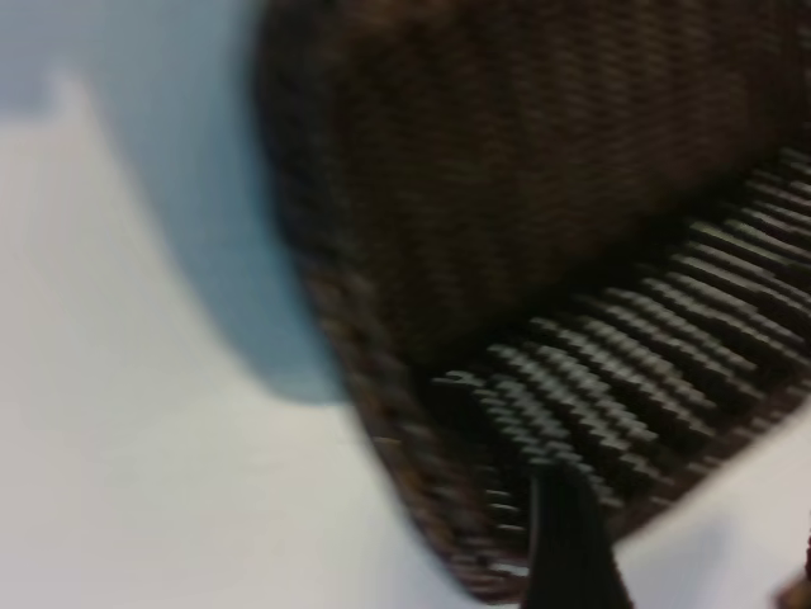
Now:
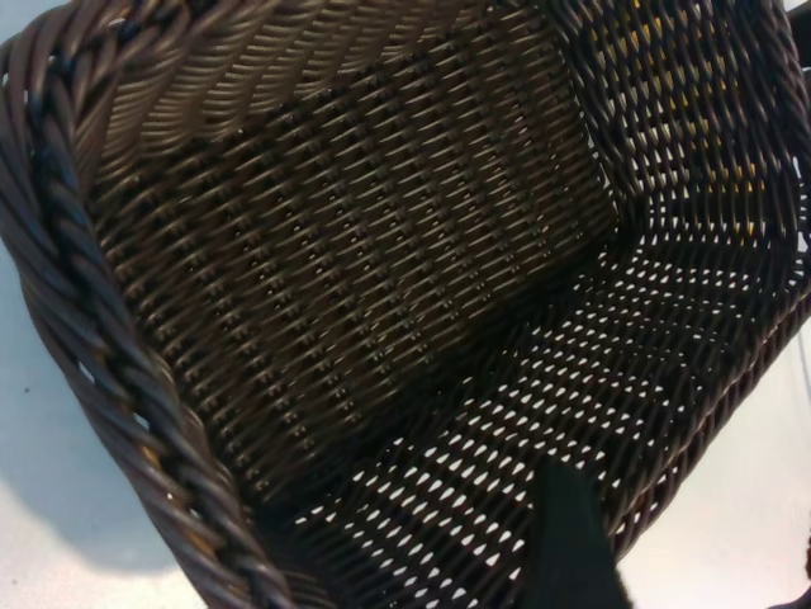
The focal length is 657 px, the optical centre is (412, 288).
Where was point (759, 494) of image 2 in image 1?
out of view
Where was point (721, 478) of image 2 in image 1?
out of view
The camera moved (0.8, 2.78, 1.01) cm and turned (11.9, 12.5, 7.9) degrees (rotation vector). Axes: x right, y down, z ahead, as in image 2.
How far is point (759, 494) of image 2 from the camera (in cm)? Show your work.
Same point in image 1: out of view, so can't triangulate
Depth ≈ 32.3 cm
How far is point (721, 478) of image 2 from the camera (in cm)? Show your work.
Same point in image 1: out of view, so can't triangulate
Depth ≈ 30.4 cm
